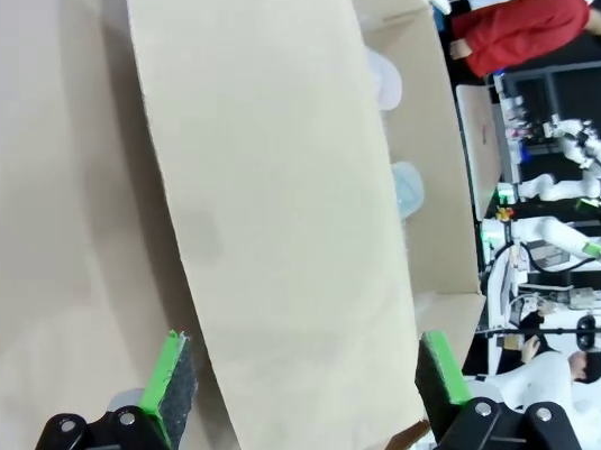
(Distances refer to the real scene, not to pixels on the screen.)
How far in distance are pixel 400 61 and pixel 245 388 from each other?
40.6cm

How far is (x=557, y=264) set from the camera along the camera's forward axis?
6.135 feet

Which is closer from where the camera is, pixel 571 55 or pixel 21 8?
pixel 21 8

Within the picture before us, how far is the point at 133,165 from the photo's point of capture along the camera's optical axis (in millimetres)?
203

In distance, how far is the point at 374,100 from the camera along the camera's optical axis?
227 millimetres

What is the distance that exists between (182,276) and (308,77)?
5.16 inches

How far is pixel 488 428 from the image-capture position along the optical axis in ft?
0.278

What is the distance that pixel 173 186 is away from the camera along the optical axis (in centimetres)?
18.4

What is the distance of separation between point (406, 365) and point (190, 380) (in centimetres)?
16.3

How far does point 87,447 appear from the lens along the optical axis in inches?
3.24

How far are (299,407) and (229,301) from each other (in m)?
0.077

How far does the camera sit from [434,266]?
19.52 inches

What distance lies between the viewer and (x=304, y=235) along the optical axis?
21.2 cm

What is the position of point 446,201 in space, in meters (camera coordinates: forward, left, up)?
(0.469, -0.176, 0.029)

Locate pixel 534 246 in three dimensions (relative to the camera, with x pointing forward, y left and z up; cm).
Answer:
(182.6, -118.0, -10.3)

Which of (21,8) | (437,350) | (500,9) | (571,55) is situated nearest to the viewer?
(437,350)

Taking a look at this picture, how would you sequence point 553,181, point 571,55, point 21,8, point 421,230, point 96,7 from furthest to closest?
point 571,55
point 553,181
point 421,230
point 96,7
point 21,8

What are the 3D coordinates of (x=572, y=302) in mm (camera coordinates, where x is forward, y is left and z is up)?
(3741, -3003, -836)

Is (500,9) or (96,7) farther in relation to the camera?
(500,9)

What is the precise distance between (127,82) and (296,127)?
9.7cm

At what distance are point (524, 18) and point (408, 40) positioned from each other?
1.722m

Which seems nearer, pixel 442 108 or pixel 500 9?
pixel 442 108

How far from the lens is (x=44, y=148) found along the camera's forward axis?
0.526 ft
